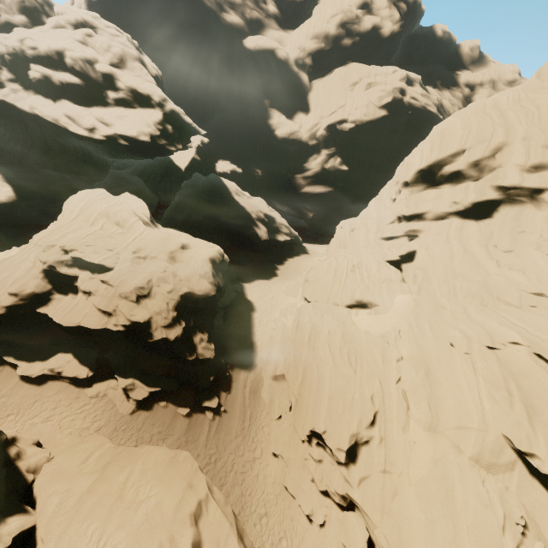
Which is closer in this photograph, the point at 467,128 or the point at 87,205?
the point at 87,205

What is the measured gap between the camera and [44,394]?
1544 centimetres

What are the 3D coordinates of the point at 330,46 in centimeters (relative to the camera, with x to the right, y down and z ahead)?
(1474, -5974, 7200)

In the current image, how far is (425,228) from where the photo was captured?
97.9 ft

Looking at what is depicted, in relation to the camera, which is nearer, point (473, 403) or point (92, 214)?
point (473, 403)

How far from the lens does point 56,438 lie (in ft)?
43.2

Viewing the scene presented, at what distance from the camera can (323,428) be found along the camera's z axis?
15117 mm

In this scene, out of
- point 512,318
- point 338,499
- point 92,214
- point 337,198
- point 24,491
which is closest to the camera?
point 24,491

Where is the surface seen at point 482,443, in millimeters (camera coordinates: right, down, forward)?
(10409, 8486, 13680)

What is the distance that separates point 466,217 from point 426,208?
3.92 meters

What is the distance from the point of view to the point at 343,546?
13.4m

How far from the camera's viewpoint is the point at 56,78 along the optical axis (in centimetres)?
3083

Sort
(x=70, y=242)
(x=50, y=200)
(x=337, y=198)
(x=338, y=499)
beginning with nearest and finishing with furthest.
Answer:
1. (x=338, y=499)
2. (x=70, y=242)
3. (x=50, y=200)
4. (x=337, y=198)

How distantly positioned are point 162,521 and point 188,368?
9.93m

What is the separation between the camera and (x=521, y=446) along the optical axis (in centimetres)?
1249

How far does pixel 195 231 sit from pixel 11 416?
30.3 meters

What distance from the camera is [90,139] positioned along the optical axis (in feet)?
98.1

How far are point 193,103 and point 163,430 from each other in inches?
3145

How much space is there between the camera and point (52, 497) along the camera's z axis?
9.04 metres

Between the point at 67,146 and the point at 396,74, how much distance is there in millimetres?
69456

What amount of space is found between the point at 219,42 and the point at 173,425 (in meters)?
88.2

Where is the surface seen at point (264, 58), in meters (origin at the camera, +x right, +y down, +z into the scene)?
(-2.58, -56.44, 71.81)

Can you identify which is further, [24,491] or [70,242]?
[70,242]
